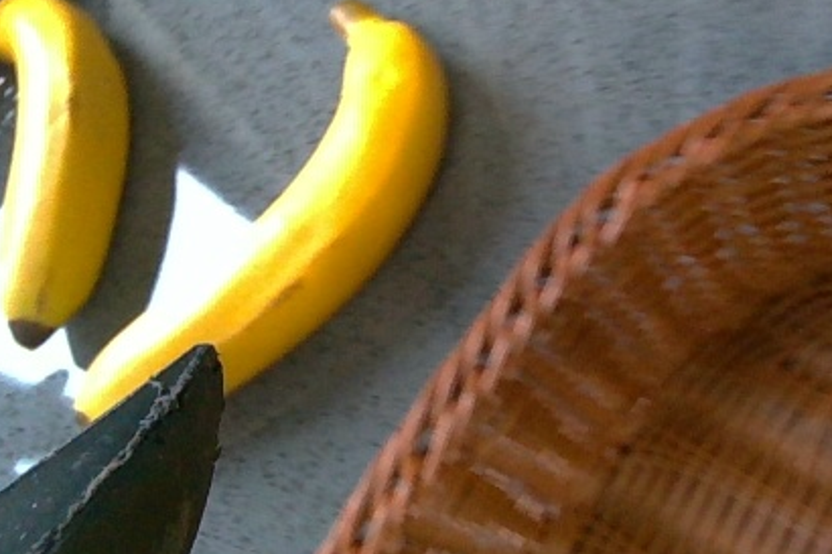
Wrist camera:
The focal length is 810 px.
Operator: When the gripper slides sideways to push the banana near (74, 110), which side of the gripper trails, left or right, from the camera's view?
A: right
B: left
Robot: A
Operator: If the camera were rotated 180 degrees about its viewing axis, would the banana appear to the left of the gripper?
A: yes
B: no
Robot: B
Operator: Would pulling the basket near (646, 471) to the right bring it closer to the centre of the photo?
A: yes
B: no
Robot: B
